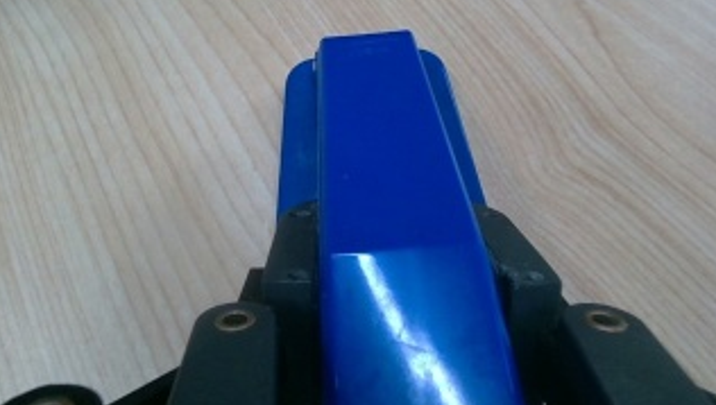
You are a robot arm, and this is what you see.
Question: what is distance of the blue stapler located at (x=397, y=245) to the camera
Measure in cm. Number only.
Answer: 7.8

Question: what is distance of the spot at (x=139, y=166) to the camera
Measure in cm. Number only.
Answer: 14.9

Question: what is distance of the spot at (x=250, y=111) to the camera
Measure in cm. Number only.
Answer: 15.7

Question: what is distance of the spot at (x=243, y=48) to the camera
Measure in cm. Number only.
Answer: 17.1

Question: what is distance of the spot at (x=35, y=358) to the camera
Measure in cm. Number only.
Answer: 12.1

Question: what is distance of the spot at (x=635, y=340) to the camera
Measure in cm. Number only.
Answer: 6.5

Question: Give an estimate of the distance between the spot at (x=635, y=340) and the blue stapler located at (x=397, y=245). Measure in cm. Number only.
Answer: 3.5

